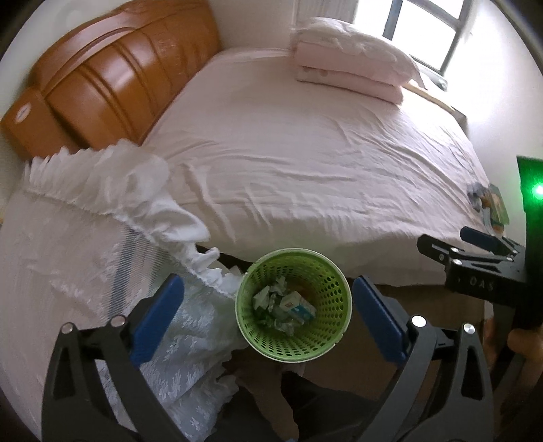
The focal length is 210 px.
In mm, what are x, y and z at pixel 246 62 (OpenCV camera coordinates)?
(-126, -977, 1008)

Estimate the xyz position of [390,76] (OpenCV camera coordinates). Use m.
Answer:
(0.642, -0.757, 0.754)

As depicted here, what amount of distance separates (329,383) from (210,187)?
1.01m

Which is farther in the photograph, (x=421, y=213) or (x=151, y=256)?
(x=421, y=213)

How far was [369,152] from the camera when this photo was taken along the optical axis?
0.70m

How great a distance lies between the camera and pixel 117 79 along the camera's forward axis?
1.486 feet

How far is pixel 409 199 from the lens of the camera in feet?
1.99

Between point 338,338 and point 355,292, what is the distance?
386 millimetres

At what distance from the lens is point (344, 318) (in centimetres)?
43.2

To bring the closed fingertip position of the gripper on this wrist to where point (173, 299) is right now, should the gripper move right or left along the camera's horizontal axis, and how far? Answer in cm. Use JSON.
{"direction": "left", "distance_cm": 4.8}

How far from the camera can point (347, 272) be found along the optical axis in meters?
0.61

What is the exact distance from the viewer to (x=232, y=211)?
56.8 cm

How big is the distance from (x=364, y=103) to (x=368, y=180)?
55.0cm

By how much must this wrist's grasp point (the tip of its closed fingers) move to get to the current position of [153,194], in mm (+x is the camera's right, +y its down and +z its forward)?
(-137, -68, 96)

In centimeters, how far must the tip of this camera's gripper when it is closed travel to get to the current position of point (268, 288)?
50.0

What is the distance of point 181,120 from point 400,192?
888 mm

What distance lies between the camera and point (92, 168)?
0.21 metres

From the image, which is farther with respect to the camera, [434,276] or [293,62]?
[293,62]

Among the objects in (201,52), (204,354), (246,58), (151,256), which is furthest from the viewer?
(246,58)

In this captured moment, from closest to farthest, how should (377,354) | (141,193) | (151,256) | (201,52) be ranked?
(141,193) → (151,256) → (377,354) → (201,52)

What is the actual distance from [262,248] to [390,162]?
59.2cm

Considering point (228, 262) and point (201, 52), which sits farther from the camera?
point (201, 52)

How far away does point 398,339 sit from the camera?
6.0cm

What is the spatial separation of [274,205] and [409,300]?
89.2 centimetres

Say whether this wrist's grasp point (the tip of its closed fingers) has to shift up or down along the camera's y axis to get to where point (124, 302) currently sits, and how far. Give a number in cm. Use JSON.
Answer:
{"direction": "down", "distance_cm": 5.8}

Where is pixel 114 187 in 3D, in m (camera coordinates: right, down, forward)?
(-0.188, -0.043, 0.205)

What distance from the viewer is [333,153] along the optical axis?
680 mm
